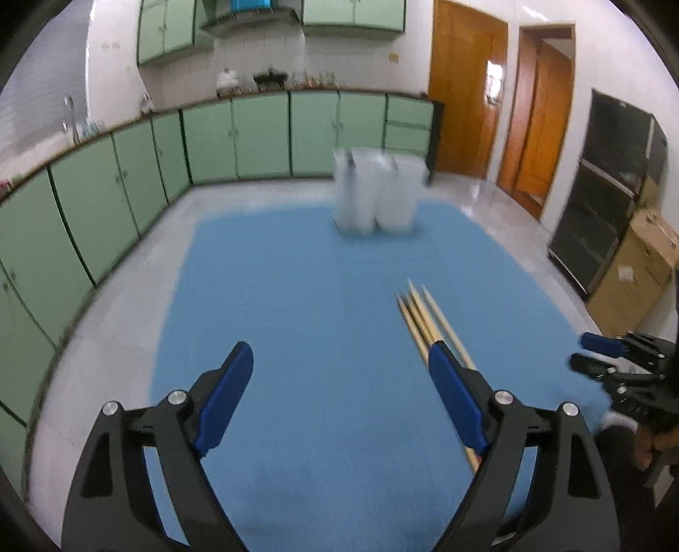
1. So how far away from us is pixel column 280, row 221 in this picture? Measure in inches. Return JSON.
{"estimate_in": 18.7}
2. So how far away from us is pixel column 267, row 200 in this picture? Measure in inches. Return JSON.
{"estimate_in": 68.7}
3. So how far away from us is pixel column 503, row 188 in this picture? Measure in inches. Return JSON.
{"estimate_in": 97.1}
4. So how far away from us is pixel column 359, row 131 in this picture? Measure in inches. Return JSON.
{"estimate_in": 71.0}
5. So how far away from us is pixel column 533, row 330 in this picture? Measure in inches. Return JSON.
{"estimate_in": 11.6}
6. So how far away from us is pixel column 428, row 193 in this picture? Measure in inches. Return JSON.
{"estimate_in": 78.6}
